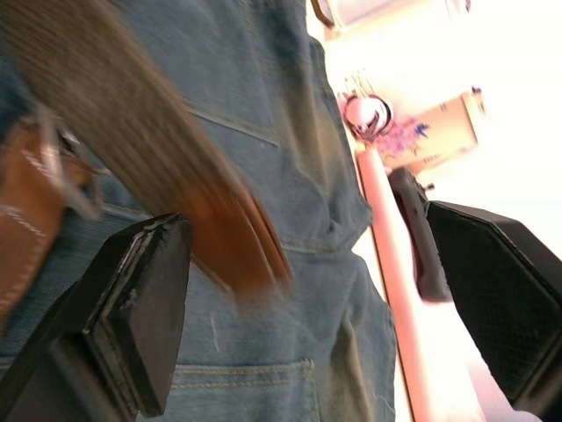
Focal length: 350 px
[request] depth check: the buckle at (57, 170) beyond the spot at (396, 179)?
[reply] No.
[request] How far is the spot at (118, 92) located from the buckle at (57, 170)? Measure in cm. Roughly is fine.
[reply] Approximately 4 centimetres.
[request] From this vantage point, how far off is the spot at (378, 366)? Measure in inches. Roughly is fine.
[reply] Somewhere near 12 inches.
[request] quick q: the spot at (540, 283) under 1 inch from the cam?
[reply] No.
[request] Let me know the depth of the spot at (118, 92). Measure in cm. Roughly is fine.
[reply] Close to 9 centimetres.
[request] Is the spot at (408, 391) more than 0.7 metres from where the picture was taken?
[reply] No.
